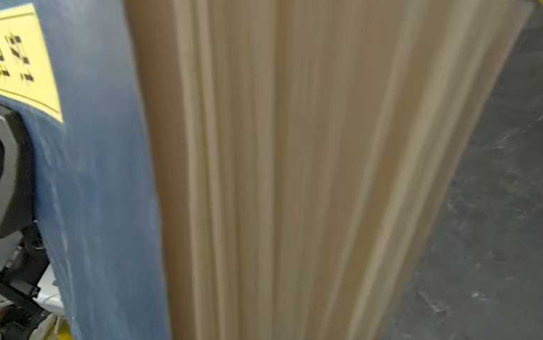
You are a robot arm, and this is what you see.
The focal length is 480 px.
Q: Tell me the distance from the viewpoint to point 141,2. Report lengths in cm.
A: 5.5 cm
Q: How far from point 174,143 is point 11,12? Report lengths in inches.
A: 3.8 in
